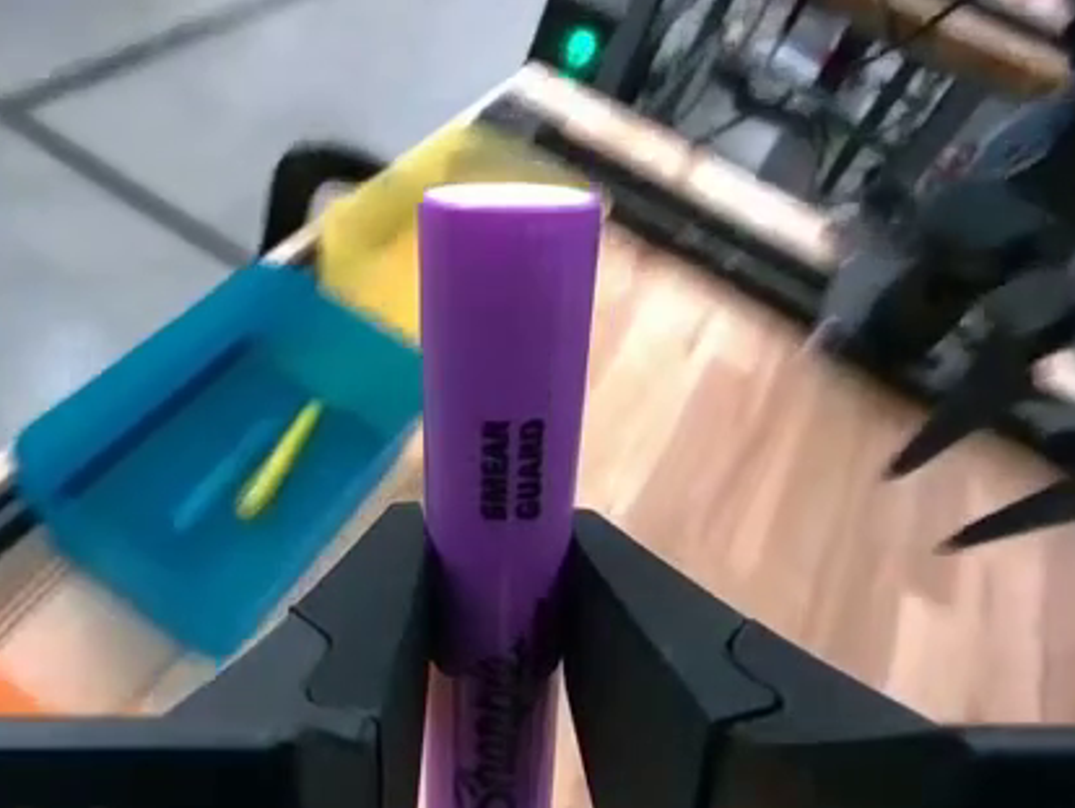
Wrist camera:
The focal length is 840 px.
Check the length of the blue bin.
19 centimeters
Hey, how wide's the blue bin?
14 centimeters
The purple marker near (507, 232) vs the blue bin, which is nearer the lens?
the purple marker
